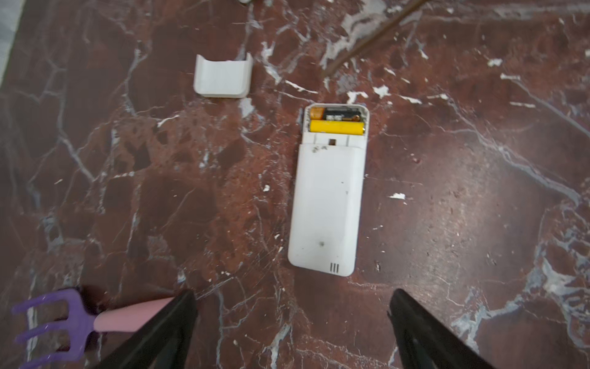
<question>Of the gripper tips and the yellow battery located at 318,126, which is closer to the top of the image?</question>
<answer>The yellow battery located at 318,126.</answer>
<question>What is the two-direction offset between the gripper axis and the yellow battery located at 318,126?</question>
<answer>Right: 2.3 centimeters, up: 5.1 centimeters.</answer>
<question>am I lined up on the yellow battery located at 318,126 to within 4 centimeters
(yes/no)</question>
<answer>No.</answer>
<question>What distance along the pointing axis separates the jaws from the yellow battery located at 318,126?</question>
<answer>About 11.2 centimeters.</answer>
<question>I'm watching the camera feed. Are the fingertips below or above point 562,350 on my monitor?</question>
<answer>Above.</answer>
